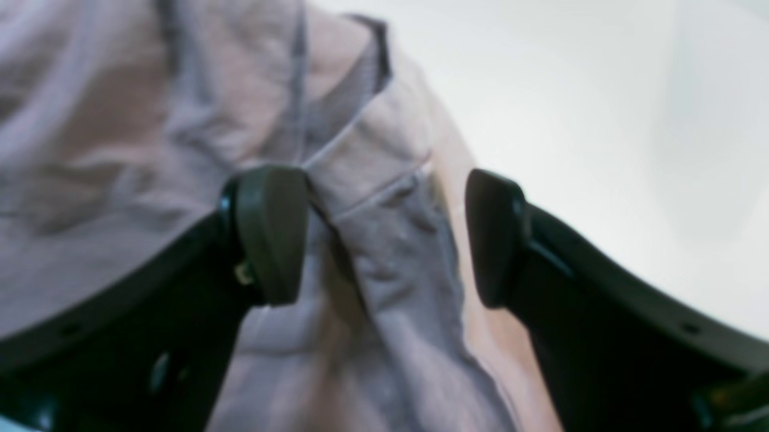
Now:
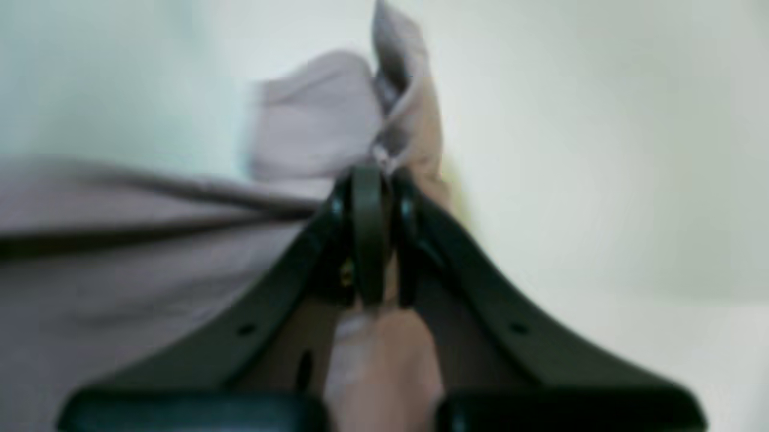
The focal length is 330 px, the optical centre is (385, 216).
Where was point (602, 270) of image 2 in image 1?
out of view
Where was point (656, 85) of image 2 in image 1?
out of view
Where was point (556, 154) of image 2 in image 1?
out of view
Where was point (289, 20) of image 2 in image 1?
out of view
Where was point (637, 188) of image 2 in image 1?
out of view
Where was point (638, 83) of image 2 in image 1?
out of view
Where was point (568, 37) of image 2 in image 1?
out of view
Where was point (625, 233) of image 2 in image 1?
out of view
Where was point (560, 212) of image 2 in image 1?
out of view
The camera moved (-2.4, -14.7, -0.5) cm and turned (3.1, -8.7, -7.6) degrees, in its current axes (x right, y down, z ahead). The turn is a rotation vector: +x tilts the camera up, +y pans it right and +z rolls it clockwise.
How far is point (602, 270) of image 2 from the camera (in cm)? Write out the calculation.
In image 1: out of view, so can't triangulate
Estimated depth ≈ 17.3 cm
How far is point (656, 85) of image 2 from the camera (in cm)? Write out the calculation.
In image 1: out of view, so can't triangulate
Estimated depth ≈ 18.2 cm
